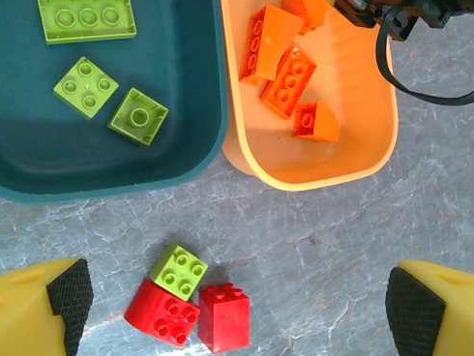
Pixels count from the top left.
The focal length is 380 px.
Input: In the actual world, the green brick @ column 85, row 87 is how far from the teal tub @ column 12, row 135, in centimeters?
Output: 5.9
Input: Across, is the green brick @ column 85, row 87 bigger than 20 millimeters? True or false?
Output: True.
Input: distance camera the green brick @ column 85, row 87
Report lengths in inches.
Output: 10.4
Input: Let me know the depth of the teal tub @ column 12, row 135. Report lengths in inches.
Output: 10.2
